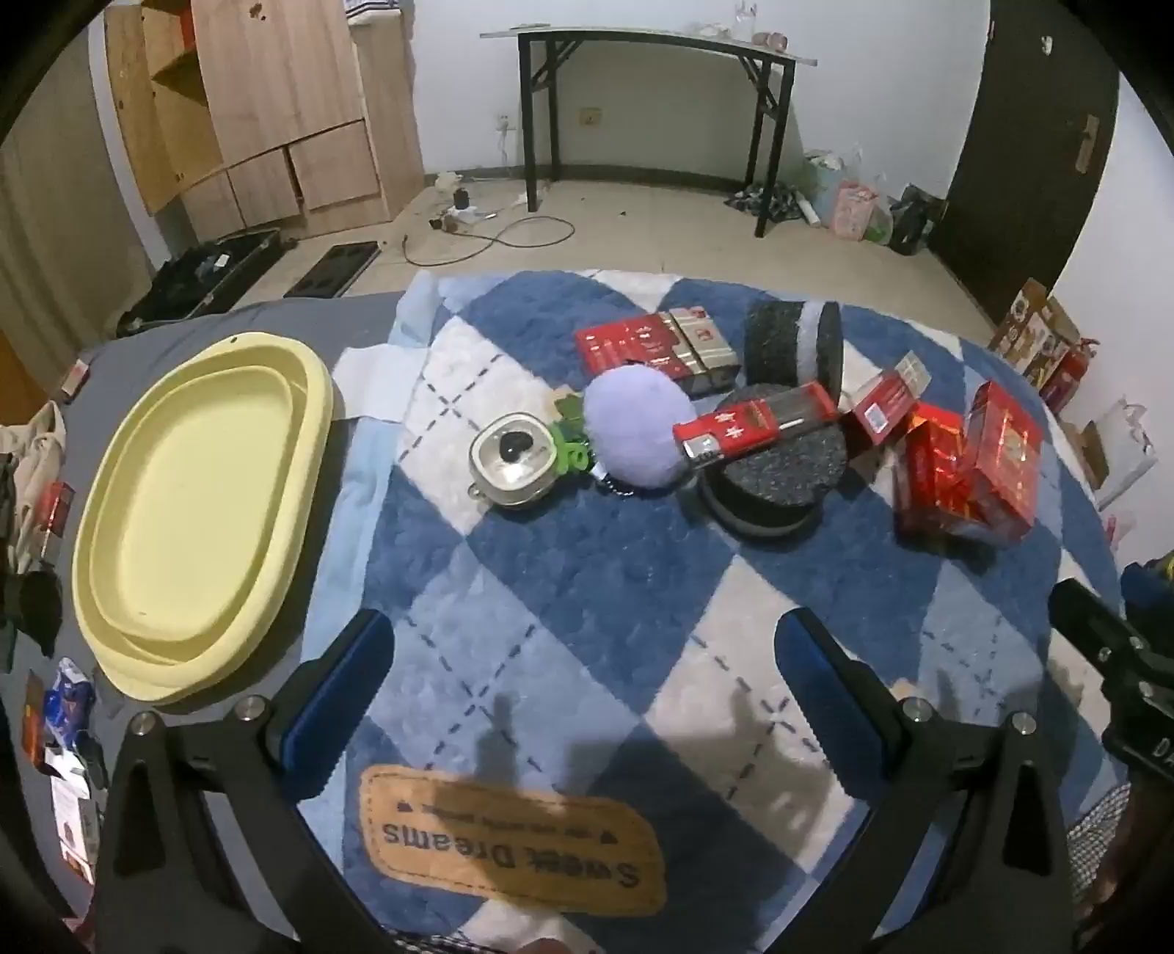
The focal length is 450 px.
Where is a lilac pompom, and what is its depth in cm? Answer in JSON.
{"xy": [633, 405], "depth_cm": 21.4}
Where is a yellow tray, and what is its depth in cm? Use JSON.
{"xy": [197, 508], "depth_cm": 23.1}
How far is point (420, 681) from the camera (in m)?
0.19
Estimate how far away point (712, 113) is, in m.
1.31
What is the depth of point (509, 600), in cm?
20.8
